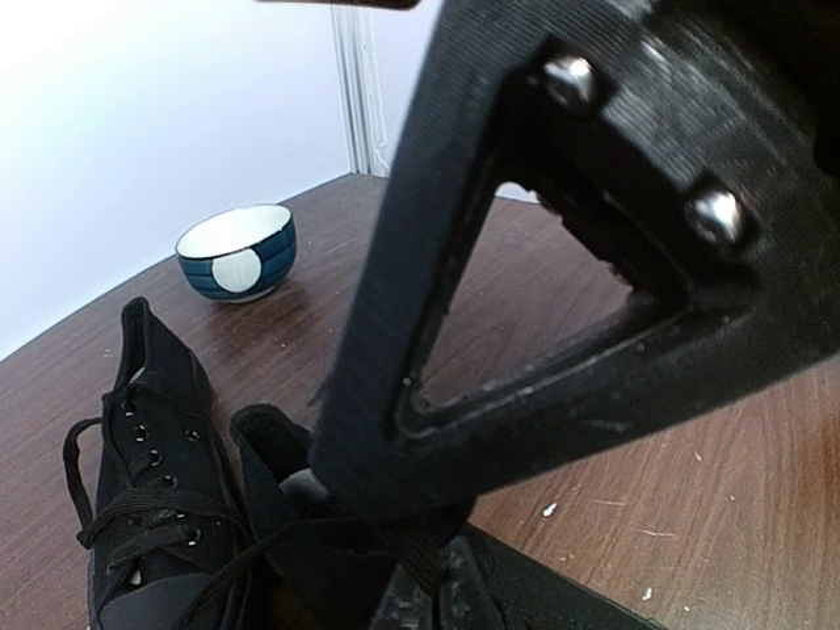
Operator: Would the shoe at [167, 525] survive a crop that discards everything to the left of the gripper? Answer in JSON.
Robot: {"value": "no"}
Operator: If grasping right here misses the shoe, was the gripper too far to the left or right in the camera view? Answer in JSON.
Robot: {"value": "right"}
